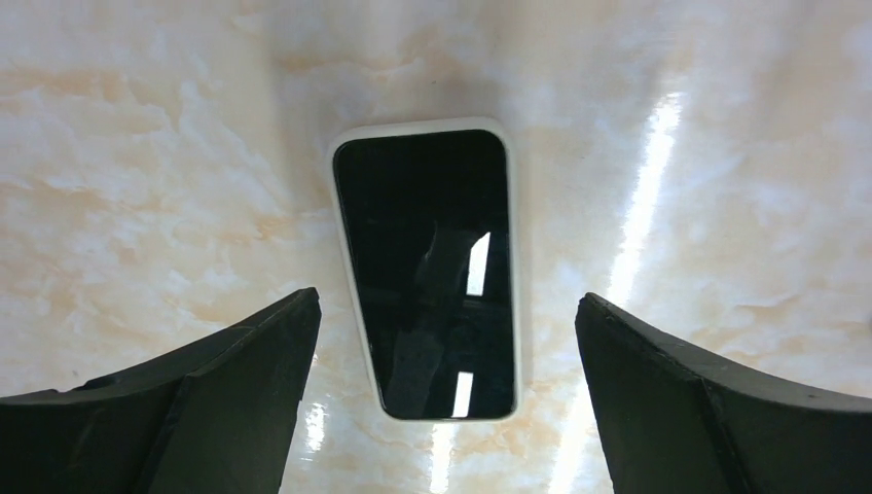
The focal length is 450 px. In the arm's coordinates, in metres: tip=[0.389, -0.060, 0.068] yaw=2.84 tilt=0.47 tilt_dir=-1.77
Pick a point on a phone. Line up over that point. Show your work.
Phone: at (427, 270)
Going straight down, the gripper lands at: (449, 252)
Gap right in the image ~ -0.009 m
Gap up in the image ~ -0.009 m
Image right, in the arm's axes = (cos(yaw), sin(yaw)) = (cos(2.84), sin(2.84)) = (-0.955, 0.297)
Image up, in the arm's axes = (-sin(yaw), cos(yaw)) = (-0.297, -0.955)
Move = gap right * image right + gap up * image up = -0.009 * (-0.955, 0.297) + (-0.009) * (-0.297, -0.955) = (0.011, 0.006) m
Target = tip + move = (0.389, -0.060) + (0.011, 0.006) = (0.400, -0.054) m
Length of the move = sqrt(0.011**2 + 0.006**2) = 0.013 m
Lined up to begin with (within 0.02 m)? 0.013 < 0.02, so yes
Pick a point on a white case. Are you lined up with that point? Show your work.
White case: at (422, 126)
Going straight down, the gripper lands at: (449, 252)
Gap right in the image ~ -0.011 m
Gap up in the image ~ 0.051 m
Image right, in the arm's axes = (cos(yaw), sin(yaw)) = (cos(2.84), sin(2.84)) = (-0.955, 0.297)
Image up, in the arm's axes = (-sin(yaw), cos(yaw)) = (-0.297, -0.955)
Move = gap right * image right + gap up * image up = -0.011 * (-0.955, 0.297) + 0.051 * (-0.297, -0.955) = (-0.005, -0.052) m
Target = tip + move = (0.389, -0.060) + (-0.005, -0.052) = (0.384, -0.112) m
Length of the move = sqrt((-0.005)**2 + (-0.052)**2) = 0.052 m
Lined up (within 0.02 m)? 0.052 >= 0.02, so no
